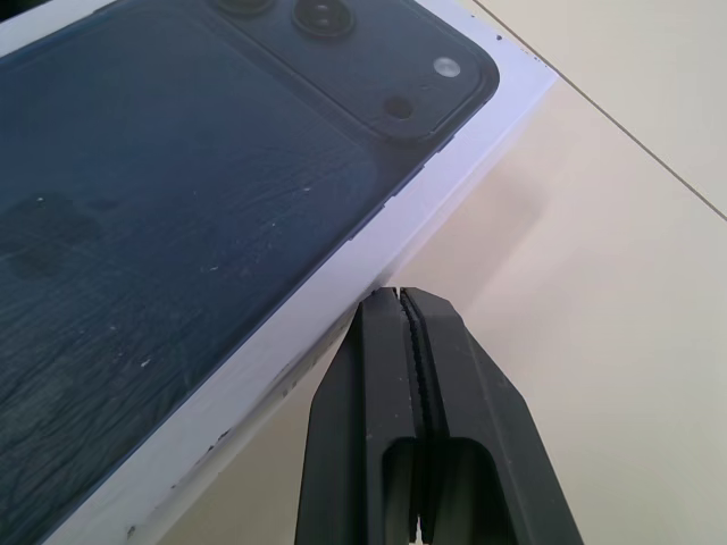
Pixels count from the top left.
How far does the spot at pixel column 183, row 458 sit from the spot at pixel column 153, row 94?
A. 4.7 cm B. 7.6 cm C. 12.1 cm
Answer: B. 7.6 cm
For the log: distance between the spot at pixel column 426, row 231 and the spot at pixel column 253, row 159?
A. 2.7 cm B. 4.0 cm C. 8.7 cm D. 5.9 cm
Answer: B. 4.0 cm
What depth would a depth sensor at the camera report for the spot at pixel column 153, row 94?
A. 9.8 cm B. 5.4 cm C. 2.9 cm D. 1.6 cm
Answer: A. 9.8 cm
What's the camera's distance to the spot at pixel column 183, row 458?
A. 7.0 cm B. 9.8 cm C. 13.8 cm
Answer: A. 7.0 cm
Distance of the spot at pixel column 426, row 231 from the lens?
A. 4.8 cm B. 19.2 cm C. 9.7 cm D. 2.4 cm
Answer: C. 9.7 cm
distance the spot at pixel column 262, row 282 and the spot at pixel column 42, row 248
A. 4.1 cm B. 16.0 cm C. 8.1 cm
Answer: A. 4.1 cm
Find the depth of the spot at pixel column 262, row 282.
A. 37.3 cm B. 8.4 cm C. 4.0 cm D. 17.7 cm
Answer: B. 8.4 cm
